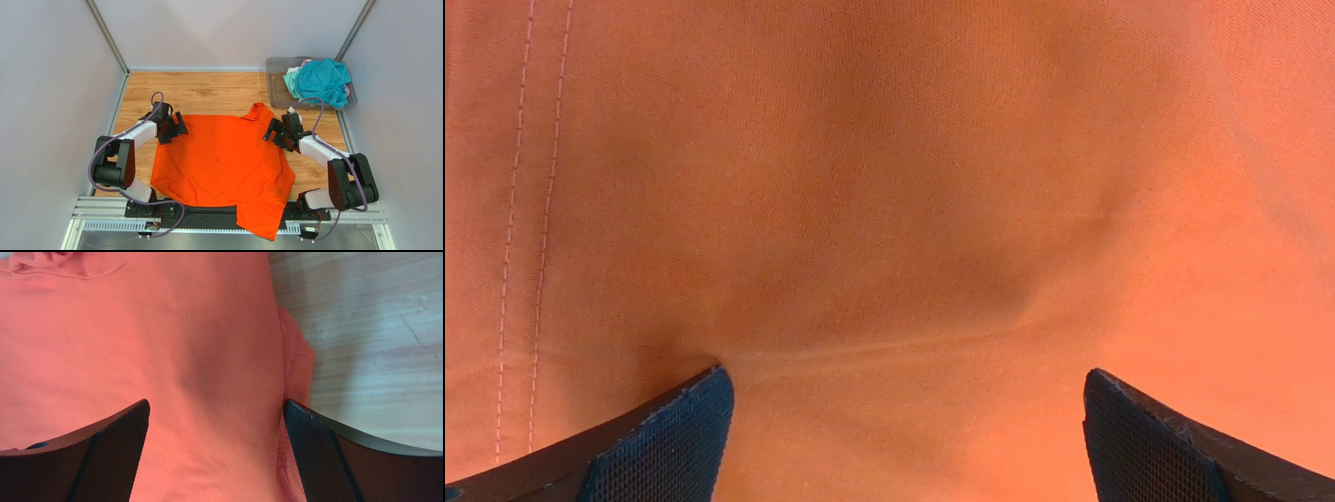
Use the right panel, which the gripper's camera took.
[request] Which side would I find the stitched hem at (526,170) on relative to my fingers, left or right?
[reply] Confirmed: left.
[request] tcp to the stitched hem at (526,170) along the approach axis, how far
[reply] 0.014 m.
